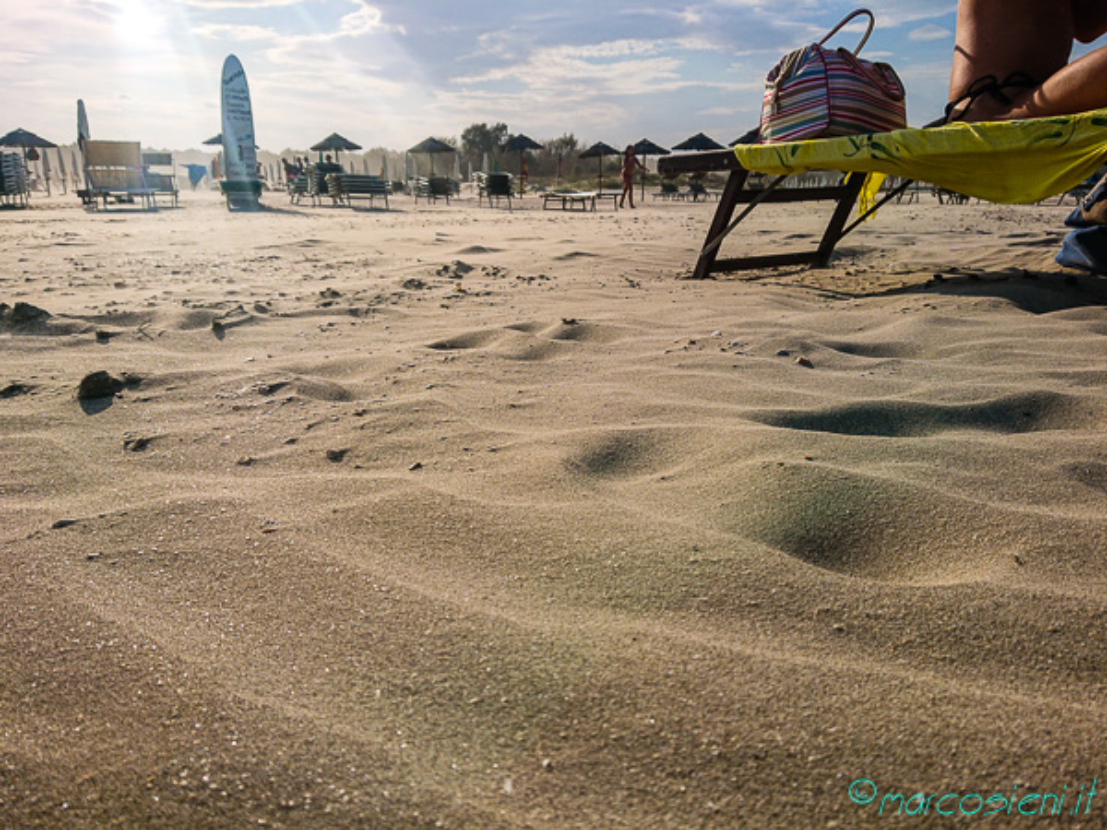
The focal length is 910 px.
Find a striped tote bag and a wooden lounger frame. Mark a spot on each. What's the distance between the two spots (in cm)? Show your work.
Striped tote bag: pixel (831, 93), depth ≈ 229.4 cm
Wooden lounger frame: pixel (759, 198), depth ≈ 257.1 cm
Difference across the image ≈ 23.2 cm
Depth difference = 257.1 − 229.4 = 27.7 cm
Straight-line distance = √(difference across the image² + depth difference²) = √(23.2² + 27.7²) = 36.1 cm
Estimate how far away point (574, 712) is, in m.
0.987
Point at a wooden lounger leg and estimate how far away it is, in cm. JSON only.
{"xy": [720, 222], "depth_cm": 261.3}
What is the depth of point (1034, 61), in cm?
202.8
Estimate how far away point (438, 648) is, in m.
1.049
